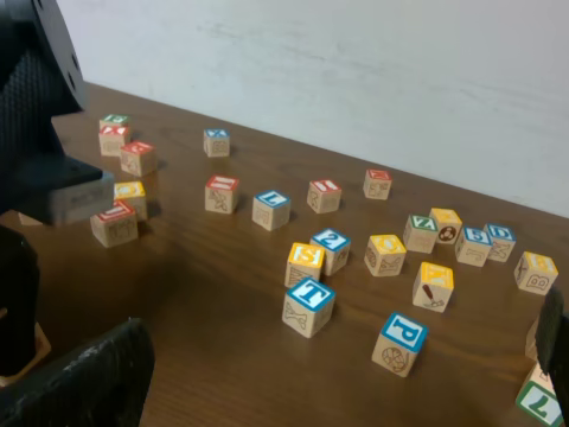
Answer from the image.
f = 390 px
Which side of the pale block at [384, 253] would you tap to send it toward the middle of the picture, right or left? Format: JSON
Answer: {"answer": "right"}
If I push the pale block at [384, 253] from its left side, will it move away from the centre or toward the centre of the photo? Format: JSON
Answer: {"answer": "away from the centre"}
